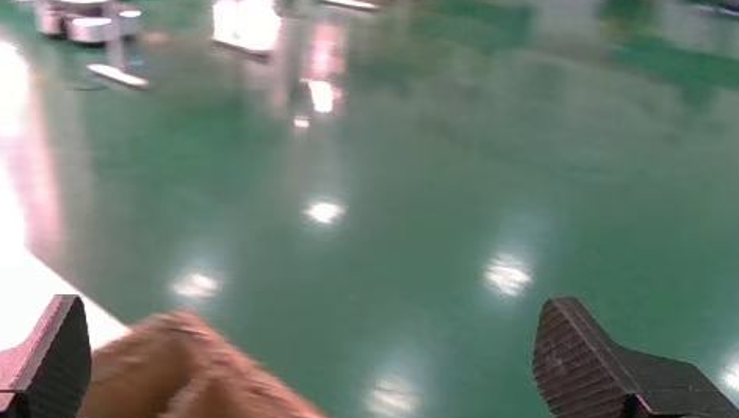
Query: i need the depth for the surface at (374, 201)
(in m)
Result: Roughly 2.415 meters.
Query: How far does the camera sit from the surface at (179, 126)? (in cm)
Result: Roughly 289.8 centimeters.
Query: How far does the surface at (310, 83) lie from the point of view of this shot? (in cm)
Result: Roughly 338.3 centimeters.
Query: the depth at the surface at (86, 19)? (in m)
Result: Roughly 3.741 meters.
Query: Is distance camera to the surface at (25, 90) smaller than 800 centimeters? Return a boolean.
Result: True
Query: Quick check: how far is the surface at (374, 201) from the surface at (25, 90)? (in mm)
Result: Roughly 1963 millimeters.
